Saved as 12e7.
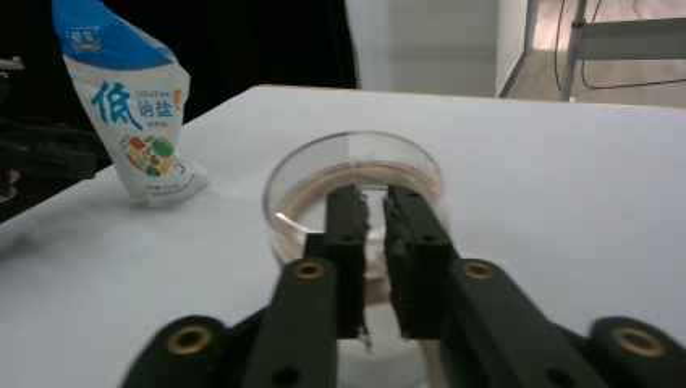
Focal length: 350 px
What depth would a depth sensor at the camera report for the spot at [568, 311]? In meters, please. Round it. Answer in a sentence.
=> The camera sees the spot at [568, 311] at a depth of 0.2 m.
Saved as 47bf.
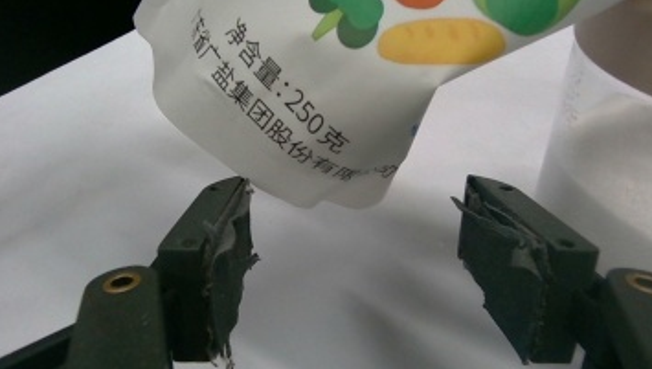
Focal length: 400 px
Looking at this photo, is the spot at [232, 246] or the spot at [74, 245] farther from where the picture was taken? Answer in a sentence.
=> Comparing the spot at [74, 245] and the spot at [232, 246], the more distant object is the spot at [74, 245].
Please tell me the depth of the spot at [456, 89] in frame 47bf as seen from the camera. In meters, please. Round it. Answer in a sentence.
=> Along the camera's viewing axis, the spot at [456, 89] in frame 47bf is 0.2 m out.
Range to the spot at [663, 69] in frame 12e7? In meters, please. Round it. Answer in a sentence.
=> The camera sees the spot at [663, 69] in frame 12e7 at a depth of 1.8 m.
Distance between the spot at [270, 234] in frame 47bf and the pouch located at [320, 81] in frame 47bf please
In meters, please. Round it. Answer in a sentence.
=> The spot at [270, 234] in frame 47bf and the pouch located at [320, 81] in frame 47bf are 0.1 m apart.
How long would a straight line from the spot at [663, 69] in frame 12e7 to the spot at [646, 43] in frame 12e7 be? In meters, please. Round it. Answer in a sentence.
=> The spot at [663, 69] in frame 12e7 and the spot at [646, 43] in frame 12e7 are 0.7 m apart.
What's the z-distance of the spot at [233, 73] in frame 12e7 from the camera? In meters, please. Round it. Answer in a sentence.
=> The spot at [233, 73] in frame 12e7 lies at roughly 1.4 m from the camera.
